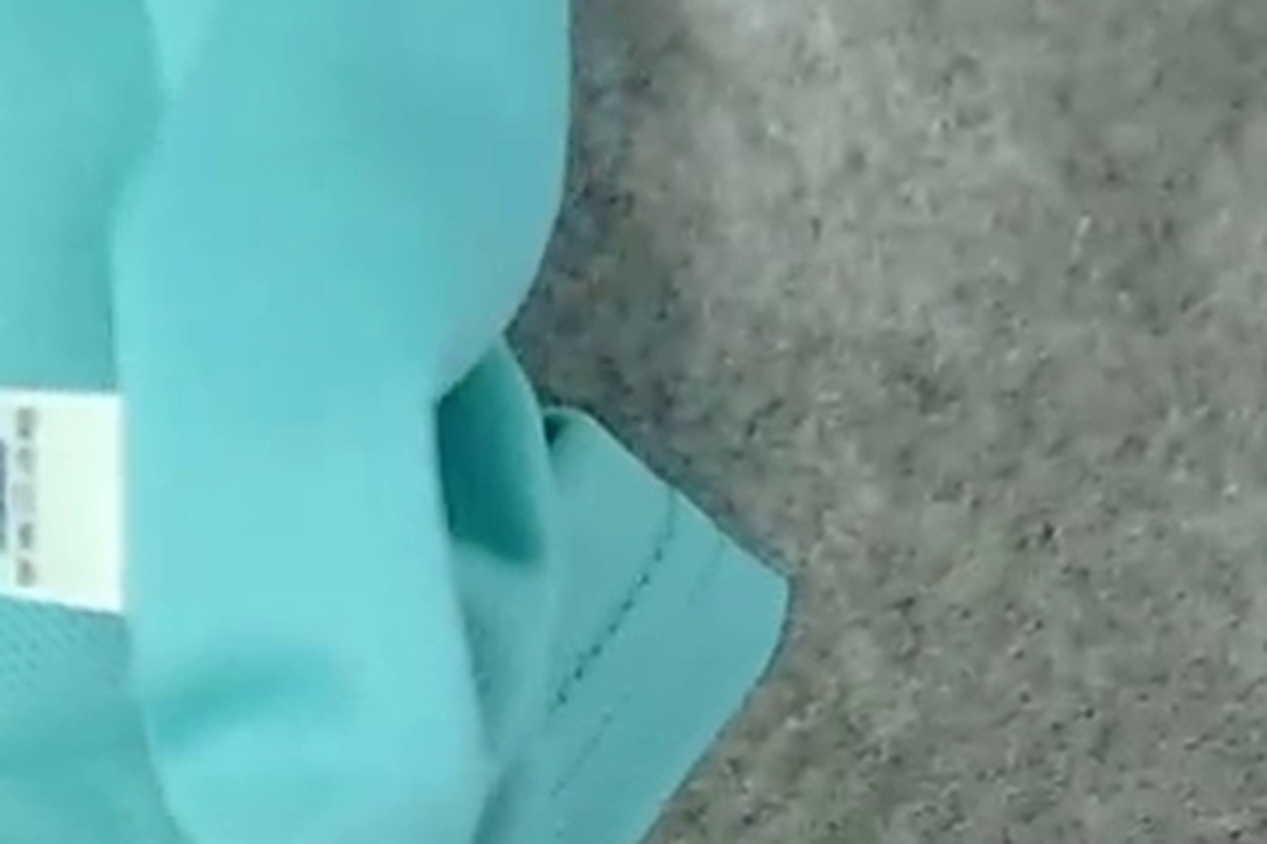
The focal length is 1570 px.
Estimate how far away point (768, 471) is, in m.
0.163
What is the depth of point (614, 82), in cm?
14.9
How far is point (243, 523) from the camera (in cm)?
11.7
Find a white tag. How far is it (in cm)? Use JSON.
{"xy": [50, 492], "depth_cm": 13.3}
